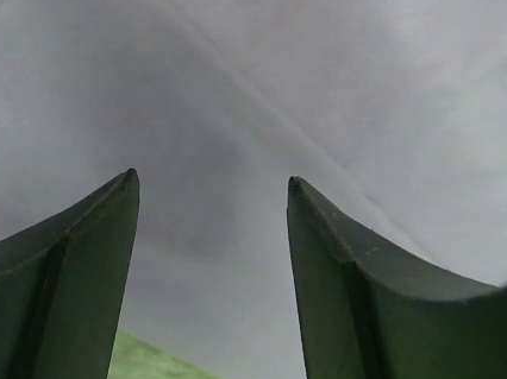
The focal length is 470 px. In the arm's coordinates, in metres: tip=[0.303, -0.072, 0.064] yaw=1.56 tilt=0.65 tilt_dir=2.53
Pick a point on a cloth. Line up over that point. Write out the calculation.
Cloth: pixel (225, 19)
Going straight down, the gripper lands at: (167, 132)
Offset right in the image: about 0.025 m
Offset up in the image: about 0.046 m
Image right, in the arm's axes = (cos(yaw), sin(yaw)) = (cos(1.56), sin(1.56)) = (0.011, 1.000)
Image up, in the arm's axes = (-sin(yaw), cos(yaw)) = (-1.000, 0.011)
Move = offset right * image right + offset up * image up = 0.025 * (0.011, 1.000) + 0.046 * (-1.000, 0.011) = (-0.046, 0.026) m
Goal = tip + move = (0.303, -0.072) + (-0.046, 0.026) = (0.257, -0.046) m
Distance to move = sqrt((-0.046)^2 + 0.026^2) = 0.053 m
Lined up to begin with (within 0.02 m)? 0.053 >= 0.02, so no
